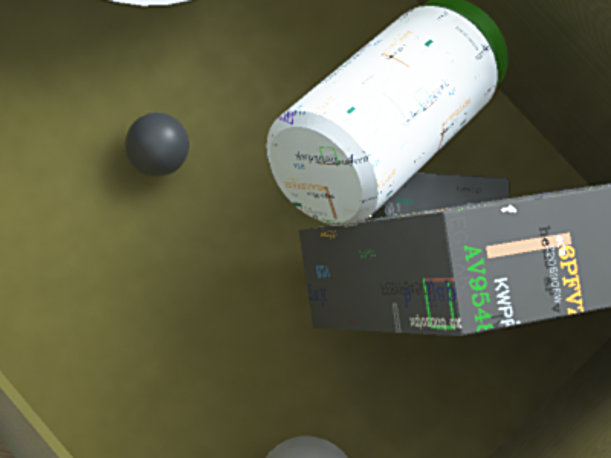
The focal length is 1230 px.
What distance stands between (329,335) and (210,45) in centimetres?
20.3

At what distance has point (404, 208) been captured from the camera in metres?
0.770

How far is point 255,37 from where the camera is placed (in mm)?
808

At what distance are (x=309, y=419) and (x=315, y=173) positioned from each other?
0.177m

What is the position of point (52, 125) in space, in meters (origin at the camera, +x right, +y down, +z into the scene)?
(-0.158, -0.065, 0.760)

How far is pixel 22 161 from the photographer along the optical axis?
0.749 metres

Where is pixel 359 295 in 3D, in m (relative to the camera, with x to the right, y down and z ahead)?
(0.029, 0.036, 0.668)

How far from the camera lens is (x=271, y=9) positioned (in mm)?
816

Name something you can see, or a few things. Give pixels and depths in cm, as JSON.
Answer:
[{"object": "jar", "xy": [387, 110], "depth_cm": 64.2}, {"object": "box", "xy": [544, 254], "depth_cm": 60.1}]

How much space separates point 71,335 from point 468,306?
26.1cm

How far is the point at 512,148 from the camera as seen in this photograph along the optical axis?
0.830m

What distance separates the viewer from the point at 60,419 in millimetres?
714

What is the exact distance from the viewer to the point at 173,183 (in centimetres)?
76.8

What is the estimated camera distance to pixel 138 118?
2.540 feet

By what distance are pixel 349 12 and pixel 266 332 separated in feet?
0.739
